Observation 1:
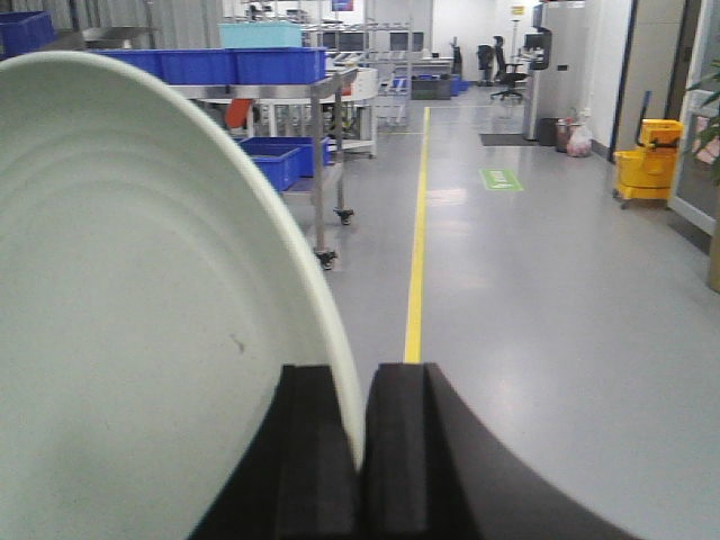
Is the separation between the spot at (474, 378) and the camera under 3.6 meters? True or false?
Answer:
True.
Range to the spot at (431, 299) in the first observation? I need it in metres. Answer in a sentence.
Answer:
The distance from the camera to the spot at (431, 299) in the first observation comes out to 2.39 meters.
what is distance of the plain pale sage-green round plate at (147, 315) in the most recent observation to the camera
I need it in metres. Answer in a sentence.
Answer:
The distance from the camera to the plain pale sage-green round plate at (147, 315) in the most recent observation is 0.16 meters.
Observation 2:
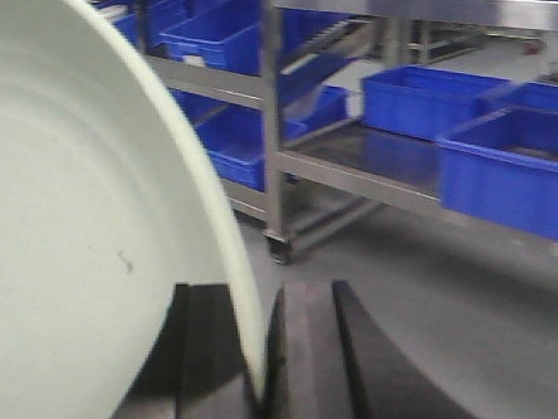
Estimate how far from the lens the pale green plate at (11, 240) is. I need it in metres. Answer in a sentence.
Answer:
From the lens, the pale green plate at (11, 240) is about 0.17 meters away.
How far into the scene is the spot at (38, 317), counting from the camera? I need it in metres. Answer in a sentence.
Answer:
The range from the camera to the spot at (38, 317) is 0.16 meters.
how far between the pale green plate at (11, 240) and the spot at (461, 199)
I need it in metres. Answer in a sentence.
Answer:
A string stretched from the pale green plate at (11, 240) to the spot at (461, 199) would measure 1.45 meters.
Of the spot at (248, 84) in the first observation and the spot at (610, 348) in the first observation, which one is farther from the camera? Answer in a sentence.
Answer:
As for the spot at (610, 348) in the first observation and the spot at (248, 84) in the first observation, the farther away is the spot at (248, 84) in the first observation.
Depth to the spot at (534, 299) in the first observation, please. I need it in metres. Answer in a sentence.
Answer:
The camera sees the spot at (534, 299) in the first observation at a depth of 2.37 meters.
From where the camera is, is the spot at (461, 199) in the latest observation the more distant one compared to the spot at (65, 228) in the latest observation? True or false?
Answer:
True.
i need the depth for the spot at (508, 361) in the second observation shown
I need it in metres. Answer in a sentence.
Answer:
The spot at (508, 361) in the second observation shown has a depth from the camera of 1.61 meters.
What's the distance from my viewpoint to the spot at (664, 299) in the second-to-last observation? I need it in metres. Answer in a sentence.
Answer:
From the lens, the spot at (664, 299) in the second-to-last observation is about 2.35 meters away.
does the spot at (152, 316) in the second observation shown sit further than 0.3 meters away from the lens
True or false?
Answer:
False.
